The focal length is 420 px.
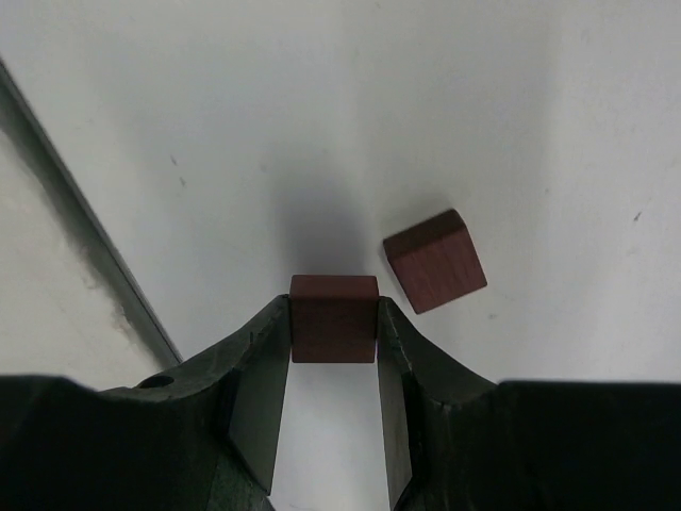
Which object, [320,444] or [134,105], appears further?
[320,444]

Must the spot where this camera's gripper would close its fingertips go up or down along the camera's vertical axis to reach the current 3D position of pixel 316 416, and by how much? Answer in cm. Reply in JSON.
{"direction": "down", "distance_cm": 6.3}

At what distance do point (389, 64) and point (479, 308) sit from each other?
0.107 metres

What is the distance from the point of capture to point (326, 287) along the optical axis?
0.456 feet

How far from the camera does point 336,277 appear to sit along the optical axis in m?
0.147

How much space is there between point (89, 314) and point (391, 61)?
14.3 cm

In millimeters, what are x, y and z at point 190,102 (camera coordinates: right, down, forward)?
(-48, -46, 126)

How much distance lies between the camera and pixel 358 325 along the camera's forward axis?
0.464 feet

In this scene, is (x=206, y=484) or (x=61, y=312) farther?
(x=61, y=312)

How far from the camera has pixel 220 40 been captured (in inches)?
4.63

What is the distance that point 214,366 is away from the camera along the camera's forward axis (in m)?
0.084

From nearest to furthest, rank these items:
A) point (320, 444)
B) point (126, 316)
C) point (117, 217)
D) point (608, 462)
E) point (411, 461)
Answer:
point (608, 462)
point (411, 461)
point (117, 217)
point (126, 316)
point (320, 444)

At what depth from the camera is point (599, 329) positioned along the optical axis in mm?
194

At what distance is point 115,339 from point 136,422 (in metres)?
0.141

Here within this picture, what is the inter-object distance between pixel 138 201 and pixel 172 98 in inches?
1.49

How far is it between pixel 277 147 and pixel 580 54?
3.90 inches

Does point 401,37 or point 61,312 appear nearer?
point 401,37

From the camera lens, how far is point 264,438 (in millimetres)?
104

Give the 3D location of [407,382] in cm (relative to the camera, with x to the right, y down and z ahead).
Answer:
(1.0, 2.3, 7.5)

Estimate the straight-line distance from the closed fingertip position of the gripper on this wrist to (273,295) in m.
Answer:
0.030

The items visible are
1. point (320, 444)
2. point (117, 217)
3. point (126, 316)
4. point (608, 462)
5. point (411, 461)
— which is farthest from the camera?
point (320, 444)

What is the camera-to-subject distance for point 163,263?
0.507 feet

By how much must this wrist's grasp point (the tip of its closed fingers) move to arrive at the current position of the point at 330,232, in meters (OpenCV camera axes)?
(-0.002, -0.026, 0.005)

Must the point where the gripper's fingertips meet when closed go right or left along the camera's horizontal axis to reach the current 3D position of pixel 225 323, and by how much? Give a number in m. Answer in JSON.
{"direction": "left", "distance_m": 0.046}

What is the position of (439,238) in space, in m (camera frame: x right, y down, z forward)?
(0.032, -0.005, 0.146)

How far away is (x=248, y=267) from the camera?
0.159 m
